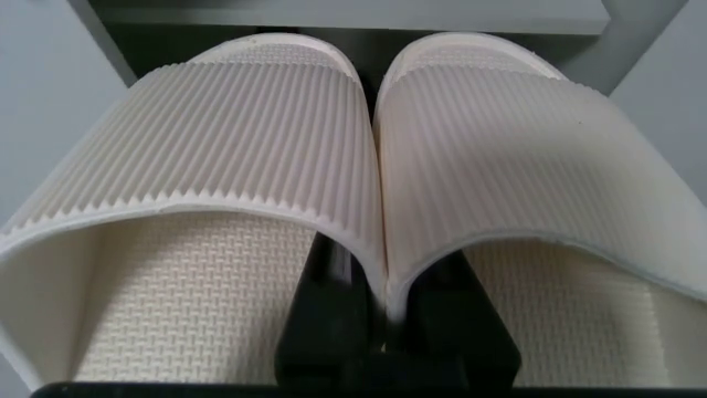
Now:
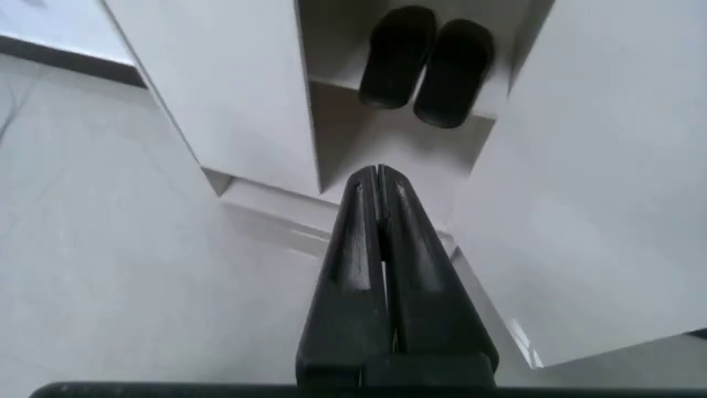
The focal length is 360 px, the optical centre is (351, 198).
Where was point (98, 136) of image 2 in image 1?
out of view
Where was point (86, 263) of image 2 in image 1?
out of view
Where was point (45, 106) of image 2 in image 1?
out of view
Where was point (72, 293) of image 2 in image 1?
out of view
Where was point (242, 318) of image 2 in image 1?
out of view
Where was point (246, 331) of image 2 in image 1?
out of view
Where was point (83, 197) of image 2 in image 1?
out of view
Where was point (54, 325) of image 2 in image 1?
out of view
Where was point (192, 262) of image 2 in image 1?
out of view
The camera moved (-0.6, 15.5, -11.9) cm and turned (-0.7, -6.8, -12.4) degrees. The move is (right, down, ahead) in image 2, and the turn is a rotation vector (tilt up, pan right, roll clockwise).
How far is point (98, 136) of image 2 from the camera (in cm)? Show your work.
Match in image 1: out of view, so can't triangulate
Estimated depth: about 100.5 cm
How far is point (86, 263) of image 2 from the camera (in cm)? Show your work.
Match in image 1: out of view, so can't triangulate
Estimated depth: about 85.5 cm
